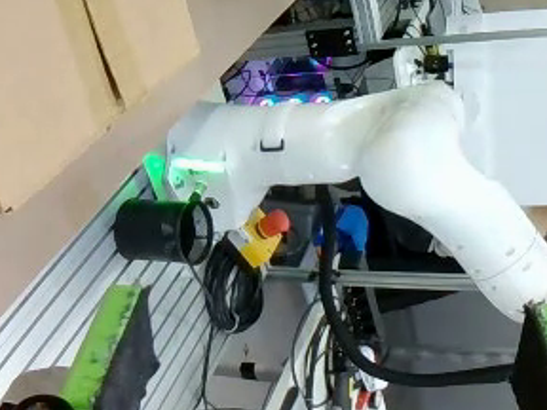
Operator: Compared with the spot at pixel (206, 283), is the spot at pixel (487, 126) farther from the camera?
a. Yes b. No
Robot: a. Yes
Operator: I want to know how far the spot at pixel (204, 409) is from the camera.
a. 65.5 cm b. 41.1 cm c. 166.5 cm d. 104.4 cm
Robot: d. 104.4 cm
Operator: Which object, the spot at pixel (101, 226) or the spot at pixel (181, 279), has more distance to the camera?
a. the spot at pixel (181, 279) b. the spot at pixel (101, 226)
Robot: a. the spot at pixel (181, 279)
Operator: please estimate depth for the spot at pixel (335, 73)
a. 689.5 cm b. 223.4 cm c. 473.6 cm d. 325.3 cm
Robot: b. 223.4 cm
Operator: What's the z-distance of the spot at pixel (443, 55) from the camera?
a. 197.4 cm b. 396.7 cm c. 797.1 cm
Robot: a. 197.4 cm
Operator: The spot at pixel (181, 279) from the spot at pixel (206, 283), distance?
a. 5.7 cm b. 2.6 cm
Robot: a. 5.7 cm
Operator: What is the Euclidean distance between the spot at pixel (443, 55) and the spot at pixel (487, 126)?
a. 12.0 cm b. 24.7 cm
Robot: b. 24.7 cm
